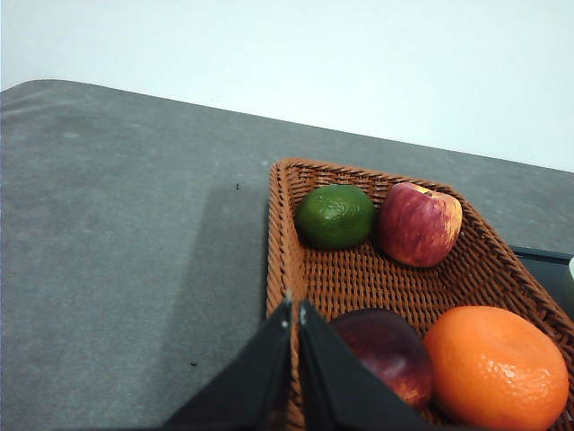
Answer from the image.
in this photo, which way does the green fruit seen at column 335, row 215 have to slide to end up at the orange seen at column 499, row 372: right or left? Right
To get to the orange seen at column 499, row 372, what vertical direction in the photo does the basket seen at column 481, row 273 need to move in? Down
Hey, can you tell me whether the basket seen at column 481, row 273 is closer to the camera or farther from it than the orange seen at column 499, row 372? Farther
right or left: where does the green fruit seen at column 335, row 215 have to go to get to the basket seen at column 481, row 273? Right
